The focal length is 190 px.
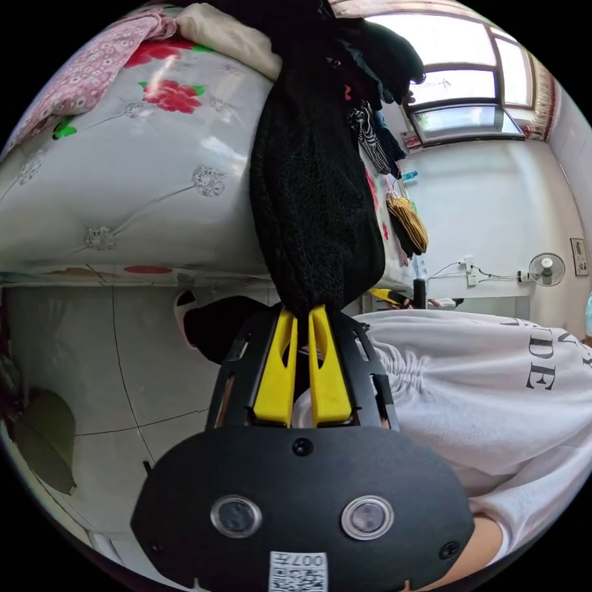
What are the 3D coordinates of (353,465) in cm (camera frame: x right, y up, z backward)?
(1.6, -4.8, -3.8)

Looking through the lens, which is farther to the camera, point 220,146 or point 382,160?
point 382,160

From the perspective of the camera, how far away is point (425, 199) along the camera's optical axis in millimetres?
1740

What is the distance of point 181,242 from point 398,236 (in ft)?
3.497

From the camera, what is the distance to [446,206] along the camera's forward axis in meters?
1.583

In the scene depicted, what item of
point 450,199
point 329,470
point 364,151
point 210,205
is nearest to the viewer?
point 329,470

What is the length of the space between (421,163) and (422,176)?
0.606 ft

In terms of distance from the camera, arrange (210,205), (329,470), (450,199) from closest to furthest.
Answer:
(329,470) < (210,205) < (450,199)

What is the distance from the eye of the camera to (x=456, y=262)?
5.207ft

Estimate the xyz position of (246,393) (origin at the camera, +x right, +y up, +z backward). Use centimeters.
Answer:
(-2.0, -3.8, -6.6)

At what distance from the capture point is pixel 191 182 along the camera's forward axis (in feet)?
0.530

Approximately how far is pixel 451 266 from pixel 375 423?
2356 millimetres

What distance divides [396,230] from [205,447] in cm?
112.5

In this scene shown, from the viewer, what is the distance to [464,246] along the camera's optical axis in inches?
59.12

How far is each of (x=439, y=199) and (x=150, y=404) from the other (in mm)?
3148

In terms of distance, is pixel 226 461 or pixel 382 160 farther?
pixel 382 160

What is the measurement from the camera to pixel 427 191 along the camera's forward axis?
1.710 meters

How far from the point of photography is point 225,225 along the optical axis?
207 mm

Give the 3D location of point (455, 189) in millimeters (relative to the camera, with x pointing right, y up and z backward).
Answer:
(1820, 1268, -1462)

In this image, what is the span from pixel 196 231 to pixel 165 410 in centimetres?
111.8

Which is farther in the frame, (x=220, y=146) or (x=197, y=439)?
(x=220, y=146)

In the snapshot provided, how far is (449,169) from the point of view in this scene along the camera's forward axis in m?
1.435

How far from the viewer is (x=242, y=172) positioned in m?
0.209
